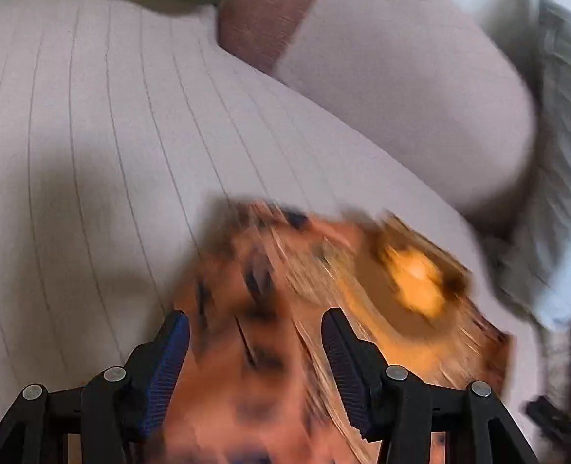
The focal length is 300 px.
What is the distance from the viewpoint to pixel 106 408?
0.055m

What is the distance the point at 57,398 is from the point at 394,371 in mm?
99

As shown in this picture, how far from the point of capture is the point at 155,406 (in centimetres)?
6.8

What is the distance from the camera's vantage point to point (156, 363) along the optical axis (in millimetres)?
77

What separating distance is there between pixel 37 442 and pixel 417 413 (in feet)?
0.304

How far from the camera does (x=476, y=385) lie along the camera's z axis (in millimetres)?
68

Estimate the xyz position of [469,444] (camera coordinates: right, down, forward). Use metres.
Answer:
(0.049, 0.053, 0.051)

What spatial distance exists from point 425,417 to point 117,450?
7.1cm

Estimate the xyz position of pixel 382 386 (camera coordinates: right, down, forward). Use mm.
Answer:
(29, 43, 74)

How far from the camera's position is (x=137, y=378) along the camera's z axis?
0.070 m

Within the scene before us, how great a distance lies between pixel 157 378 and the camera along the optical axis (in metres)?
0.074

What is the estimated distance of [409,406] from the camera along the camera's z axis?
63mm

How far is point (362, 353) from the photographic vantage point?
8.8 cm

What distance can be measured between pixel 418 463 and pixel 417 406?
19 millimetres

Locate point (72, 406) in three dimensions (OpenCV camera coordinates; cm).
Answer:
(-5.7, 4.8, 5.6)

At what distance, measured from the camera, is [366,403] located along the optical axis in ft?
0.229
